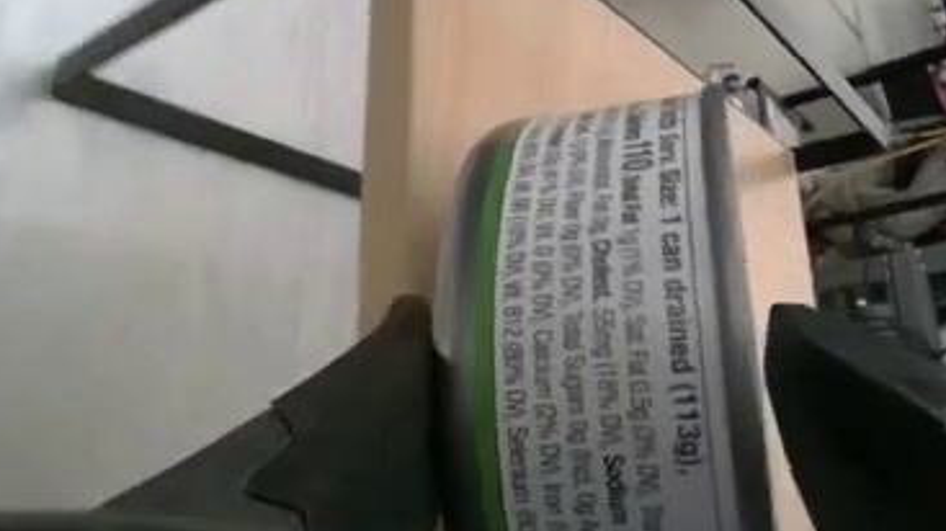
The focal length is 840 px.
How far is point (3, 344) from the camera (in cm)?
21.7
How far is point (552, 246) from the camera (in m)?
0.091
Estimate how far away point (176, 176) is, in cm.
27.2
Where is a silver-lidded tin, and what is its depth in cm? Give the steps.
Pixel: (607, 478)
Opposite edges: (449, 401), (756, 368)
Span in pixels = sqrt((756 - 449)^2 + (401 - 368)^2) = 309 px
True span: about 3.3 cm
Distance from the camera = focal length * true span / span in pixels = 840 * 3.3 / 309 = 9.0 cm
